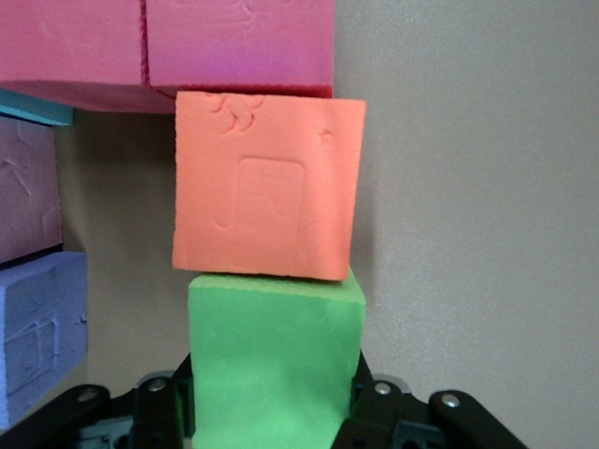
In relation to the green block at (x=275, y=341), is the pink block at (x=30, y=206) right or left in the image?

Left.

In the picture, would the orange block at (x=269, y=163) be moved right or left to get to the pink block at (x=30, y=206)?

Left.

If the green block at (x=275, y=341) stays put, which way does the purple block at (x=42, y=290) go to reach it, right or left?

Right.

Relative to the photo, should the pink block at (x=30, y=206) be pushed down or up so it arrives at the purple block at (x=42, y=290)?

Down.

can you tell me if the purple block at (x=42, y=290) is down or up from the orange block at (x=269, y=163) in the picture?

Down.

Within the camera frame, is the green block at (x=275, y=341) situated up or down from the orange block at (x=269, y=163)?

Down.

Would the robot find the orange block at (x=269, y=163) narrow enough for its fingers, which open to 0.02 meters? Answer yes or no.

No.

